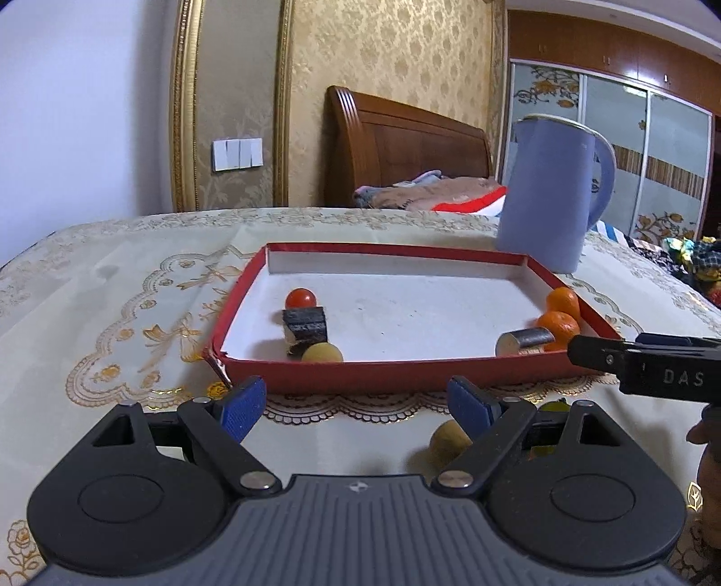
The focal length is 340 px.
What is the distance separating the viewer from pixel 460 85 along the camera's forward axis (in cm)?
193.1

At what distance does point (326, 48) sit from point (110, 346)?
50.24 inches

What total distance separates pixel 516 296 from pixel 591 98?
11.819 feet

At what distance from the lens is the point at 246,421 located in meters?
0.113

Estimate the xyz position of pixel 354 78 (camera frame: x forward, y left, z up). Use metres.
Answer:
(1.193, 0.012, 0.926)

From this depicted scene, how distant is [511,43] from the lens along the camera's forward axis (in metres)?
2.584

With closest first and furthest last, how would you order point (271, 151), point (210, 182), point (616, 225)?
1. point (210, 182)
2. point (271, 151)
3. point (616, 225)

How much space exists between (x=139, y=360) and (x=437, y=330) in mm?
246

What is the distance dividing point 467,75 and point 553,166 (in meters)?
2.189

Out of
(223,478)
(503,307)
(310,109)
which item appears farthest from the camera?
(310,109)

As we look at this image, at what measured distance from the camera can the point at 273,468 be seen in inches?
6.19

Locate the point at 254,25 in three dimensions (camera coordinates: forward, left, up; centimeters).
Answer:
(73.0, 30.9, 82.8)

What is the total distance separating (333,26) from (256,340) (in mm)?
1322

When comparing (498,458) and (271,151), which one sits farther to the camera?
(271,151)

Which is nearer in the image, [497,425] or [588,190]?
[497,425]

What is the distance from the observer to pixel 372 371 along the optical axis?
0.635 feet

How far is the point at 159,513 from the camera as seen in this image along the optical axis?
0.044 metres

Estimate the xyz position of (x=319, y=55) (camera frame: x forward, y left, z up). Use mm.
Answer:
(1013, 140, 912)

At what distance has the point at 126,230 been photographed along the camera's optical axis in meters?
0.504

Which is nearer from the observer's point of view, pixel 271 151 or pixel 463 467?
pixel 463 467

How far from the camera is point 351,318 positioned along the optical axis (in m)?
0.291

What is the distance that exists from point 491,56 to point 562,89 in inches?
43.63

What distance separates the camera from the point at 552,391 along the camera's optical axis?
0.219 m
